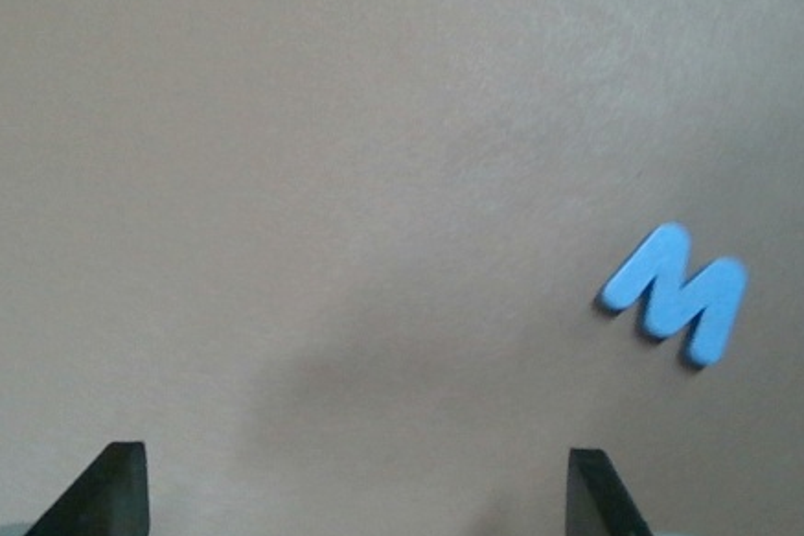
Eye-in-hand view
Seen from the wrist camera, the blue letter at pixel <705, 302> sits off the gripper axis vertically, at 3.2 centimeters up.
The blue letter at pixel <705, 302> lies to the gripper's right.
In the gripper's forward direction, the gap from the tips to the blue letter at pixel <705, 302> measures 5.0 centimeters.
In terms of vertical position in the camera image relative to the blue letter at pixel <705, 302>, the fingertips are further down.
